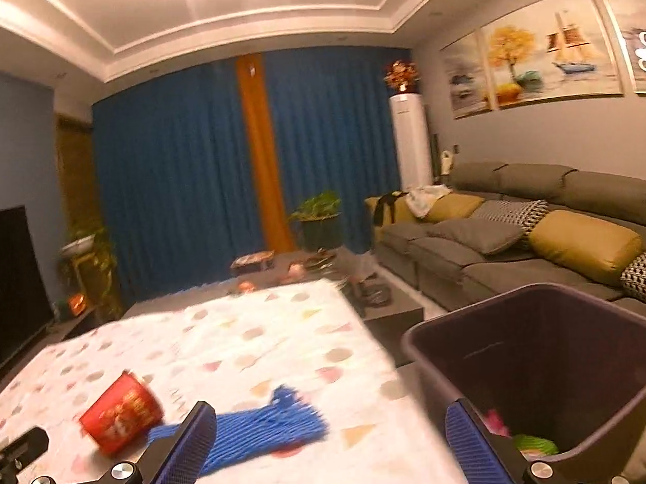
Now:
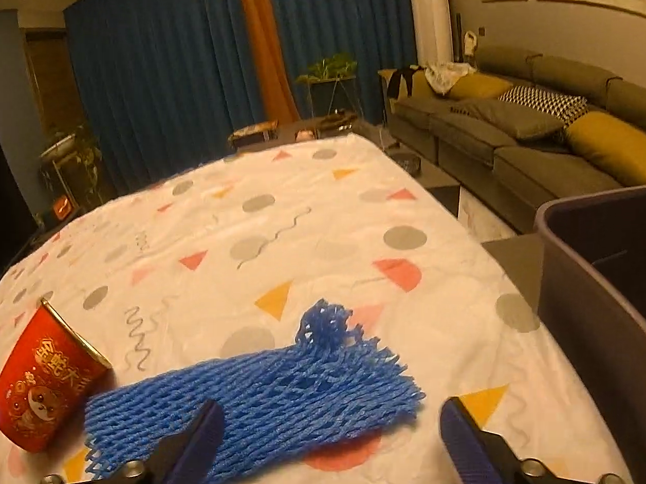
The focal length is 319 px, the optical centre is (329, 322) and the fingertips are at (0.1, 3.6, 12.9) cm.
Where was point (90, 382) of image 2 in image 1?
[152, 419]
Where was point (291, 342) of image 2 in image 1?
[266, 404]
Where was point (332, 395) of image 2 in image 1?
[283, 426]
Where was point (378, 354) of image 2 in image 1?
[309, 410]
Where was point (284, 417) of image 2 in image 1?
[258, 435]
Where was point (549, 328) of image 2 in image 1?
[413, 397]
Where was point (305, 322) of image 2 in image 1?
[274, 395]
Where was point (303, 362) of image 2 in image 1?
[271, 412]
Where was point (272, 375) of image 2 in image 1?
[254, 418]
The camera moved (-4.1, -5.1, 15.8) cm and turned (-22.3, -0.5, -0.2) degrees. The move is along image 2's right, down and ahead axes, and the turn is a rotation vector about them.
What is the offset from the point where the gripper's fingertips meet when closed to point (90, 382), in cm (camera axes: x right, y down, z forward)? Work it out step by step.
Same point in image 1: (152, 419)
Lens distortion: too large to triangulate
Depth: about 15.0 cm
Right of the camera: about -14.5 cm
Down from the camera: about 3.6 cm
Offset = (right, down, depth) - fingertips = (-14.5, 3.6, 15.0) - (0.1, 3.6, 12.9) = (-14.6, 0.0, 2.1) cm
Between the fingers? no
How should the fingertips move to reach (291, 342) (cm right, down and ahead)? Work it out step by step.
Same point in image 1: (266, 404)
Lens distortion: too large to triangulate
Depth: about 17.2 cm
Right of the camera = (x - centre x) * depth / focal length = (291 - 329) * 17.2 / 319 = -2.0 cm
Down from the camera = (y - centre y) * depth / focal length = (342 - 322) * 17.2 / 319 = 1.1 cm
Offset = (right, down, depth) - fingertips = (-2.0, 1.1, 17.2) - (0.1, 3.6, 12.9) = (-2.1, -2.5, 4.3) cm
Between the fingers? no
